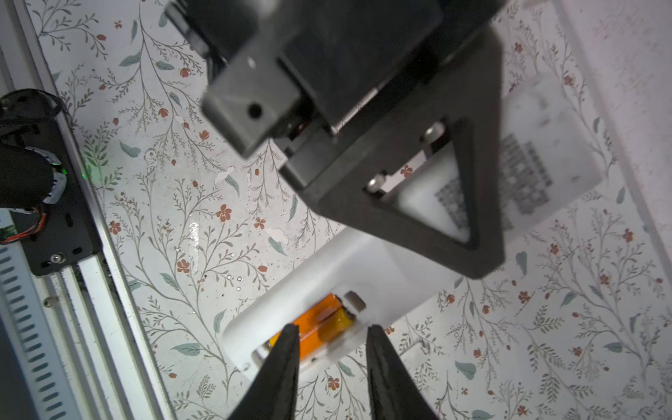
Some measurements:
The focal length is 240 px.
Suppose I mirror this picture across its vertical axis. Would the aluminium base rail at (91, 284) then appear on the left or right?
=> right
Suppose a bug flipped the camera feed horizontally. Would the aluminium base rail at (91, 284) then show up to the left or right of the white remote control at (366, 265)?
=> right
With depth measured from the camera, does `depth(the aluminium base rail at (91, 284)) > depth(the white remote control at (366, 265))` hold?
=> yes
